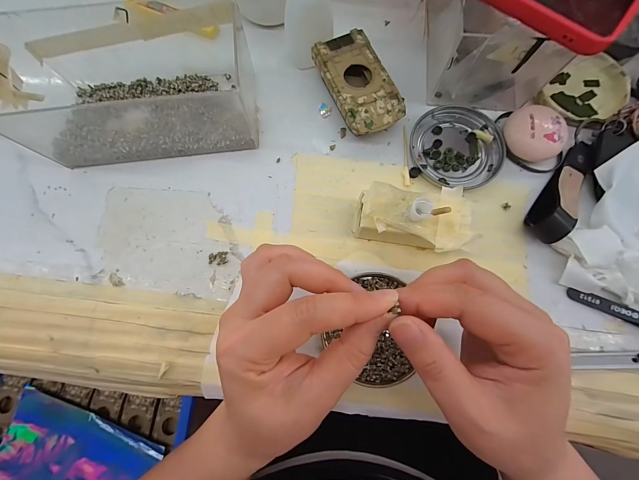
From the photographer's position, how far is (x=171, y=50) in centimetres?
24.3

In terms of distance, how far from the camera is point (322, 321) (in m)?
0.126

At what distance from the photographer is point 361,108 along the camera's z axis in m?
0.236

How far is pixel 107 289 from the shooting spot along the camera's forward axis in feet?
0.741

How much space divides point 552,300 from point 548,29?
19.2 cm

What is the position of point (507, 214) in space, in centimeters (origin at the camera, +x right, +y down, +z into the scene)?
(15.9, -2.1, 23.6)

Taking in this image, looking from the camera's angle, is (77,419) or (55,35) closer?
(55,35)

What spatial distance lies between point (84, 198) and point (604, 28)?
52.0 centimetres

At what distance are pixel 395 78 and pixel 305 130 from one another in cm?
10.8

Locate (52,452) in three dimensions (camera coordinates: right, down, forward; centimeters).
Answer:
(-42.2, 33.6, 44.2)

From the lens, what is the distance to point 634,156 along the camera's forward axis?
0.723 ft

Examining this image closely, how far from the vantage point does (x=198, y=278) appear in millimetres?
229

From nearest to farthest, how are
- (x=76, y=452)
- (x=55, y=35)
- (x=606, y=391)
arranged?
(x=606, y=391)
(x=55, y=35)
(x=76, y=452)

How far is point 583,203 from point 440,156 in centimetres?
11.9

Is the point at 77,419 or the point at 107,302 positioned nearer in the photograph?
the point at 107,302

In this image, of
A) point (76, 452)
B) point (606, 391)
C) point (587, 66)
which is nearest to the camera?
point (606, 391)

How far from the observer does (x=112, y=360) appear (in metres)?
0.208

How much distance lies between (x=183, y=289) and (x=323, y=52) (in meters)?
0.236

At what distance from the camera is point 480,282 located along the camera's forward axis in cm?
14.6

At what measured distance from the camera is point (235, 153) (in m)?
0.253

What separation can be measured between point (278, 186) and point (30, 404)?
575mm

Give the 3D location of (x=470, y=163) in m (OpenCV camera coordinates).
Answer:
(0.133, -0.067, 0.246)

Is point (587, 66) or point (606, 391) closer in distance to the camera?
point (606, 391)
